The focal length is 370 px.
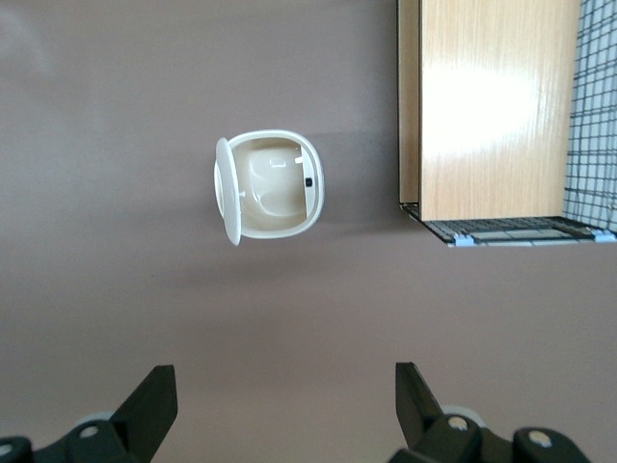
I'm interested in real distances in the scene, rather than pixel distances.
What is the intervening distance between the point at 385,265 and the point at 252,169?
25.9 cm

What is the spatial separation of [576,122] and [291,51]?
37.6cm

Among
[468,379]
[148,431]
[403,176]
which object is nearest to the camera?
[148,431]

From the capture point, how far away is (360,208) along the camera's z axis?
1.910ft

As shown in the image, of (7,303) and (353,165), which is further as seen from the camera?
(7,303)

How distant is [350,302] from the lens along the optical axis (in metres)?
0.614

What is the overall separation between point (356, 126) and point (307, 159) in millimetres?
153

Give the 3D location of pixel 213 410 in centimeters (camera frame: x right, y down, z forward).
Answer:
(-18.0, 32.4, 67.1)

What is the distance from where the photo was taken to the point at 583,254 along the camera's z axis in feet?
1.882

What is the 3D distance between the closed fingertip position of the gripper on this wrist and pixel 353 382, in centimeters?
53.5

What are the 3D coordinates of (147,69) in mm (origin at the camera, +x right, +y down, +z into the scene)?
(-252, -247, 560)

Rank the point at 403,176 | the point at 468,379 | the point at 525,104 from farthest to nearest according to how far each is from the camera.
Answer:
1. the point at 468,379
2. the point at 403,176
3. the point at 525,104

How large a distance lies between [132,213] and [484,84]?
539 millimetres

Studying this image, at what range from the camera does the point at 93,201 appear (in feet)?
1.991

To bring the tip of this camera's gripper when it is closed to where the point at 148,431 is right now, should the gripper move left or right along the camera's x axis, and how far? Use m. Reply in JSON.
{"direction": "left", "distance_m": 0.042}

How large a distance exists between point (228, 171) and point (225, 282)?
0.839ft

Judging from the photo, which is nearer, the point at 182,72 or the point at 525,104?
the point at 525,104

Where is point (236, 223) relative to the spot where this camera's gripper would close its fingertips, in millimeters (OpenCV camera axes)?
(-80, -64, 284)

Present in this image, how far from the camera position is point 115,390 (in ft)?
2.216

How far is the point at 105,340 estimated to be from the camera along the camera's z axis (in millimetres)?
657

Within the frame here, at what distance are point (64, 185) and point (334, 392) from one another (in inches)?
22.53

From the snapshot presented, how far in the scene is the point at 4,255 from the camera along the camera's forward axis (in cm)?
63.6

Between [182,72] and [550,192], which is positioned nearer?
[550,192]

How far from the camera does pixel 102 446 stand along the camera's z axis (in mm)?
87

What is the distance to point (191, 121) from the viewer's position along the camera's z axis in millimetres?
571

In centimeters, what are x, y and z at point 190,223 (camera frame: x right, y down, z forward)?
(-19.9, -1.4, 60.4)

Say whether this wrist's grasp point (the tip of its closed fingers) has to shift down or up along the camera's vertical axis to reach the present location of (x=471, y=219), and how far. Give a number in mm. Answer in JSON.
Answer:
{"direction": "up", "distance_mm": 67}
